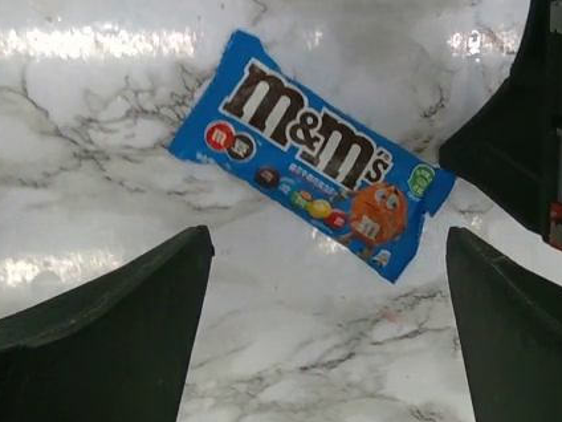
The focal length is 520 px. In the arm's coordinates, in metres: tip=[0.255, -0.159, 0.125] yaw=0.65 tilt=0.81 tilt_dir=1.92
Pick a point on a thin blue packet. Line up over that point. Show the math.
Thin blue packet: pixel (257, 124)
Where the gripper would land: (272, 194)
Offset right in the image ~ -0.007 m
Offset up in the image ~ 0.033 m
Image right, in the arm's axes = (cos(yaw), sin(yaw)) = (cos(0.65), sin(0.65)) = (0.796, 0.605)
Image up, in the arm's axes = (-sin(yaw), cos(yaw)) = (-0.605, 0.796)
Move = offset right * image right + offset up * image up = -0.007 * (0.796, 0.605) + 0.033 * (-0.605, 0.796) = (-0.026, 0.022) m
New position = tip + move = (0.255, -0.159) + (-0.026, 0.022) = (0.229, -0.137) m
Length of the move = sqrt((-0.026)**2 + 0.022**2) = 0.034 m
Lined up already (within 0.02 m)? 0.034 >= 0.02, so no
